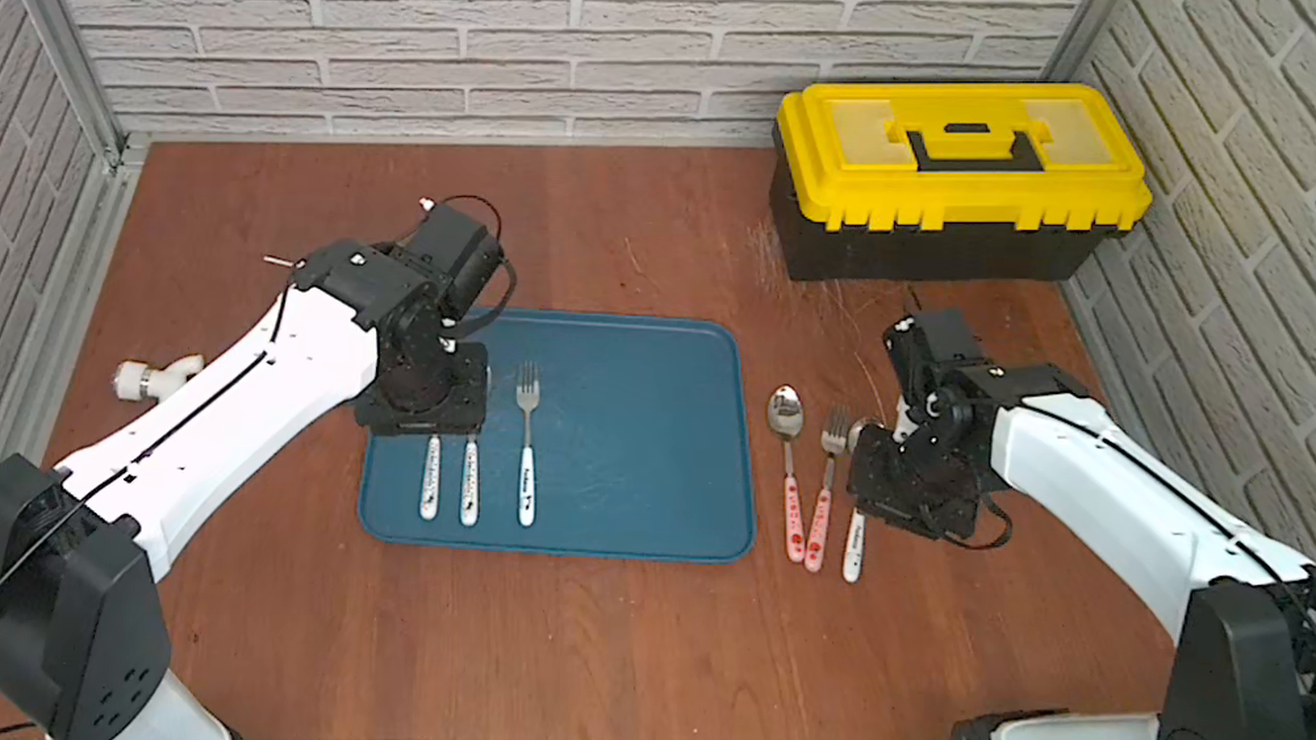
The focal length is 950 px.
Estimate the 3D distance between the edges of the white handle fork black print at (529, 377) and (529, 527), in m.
0.159
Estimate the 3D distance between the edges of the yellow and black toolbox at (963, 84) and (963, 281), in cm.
23.5
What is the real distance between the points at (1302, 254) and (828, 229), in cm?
38.9
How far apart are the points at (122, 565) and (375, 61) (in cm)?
83.0
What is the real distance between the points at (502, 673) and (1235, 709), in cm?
55.5
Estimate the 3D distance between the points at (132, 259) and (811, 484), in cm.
79.5
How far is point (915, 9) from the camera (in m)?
1.117
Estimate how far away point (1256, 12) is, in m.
0.871
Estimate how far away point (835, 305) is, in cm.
107.8
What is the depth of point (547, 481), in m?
0.925
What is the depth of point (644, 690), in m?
0.823
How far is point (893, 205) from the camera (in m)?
0.969
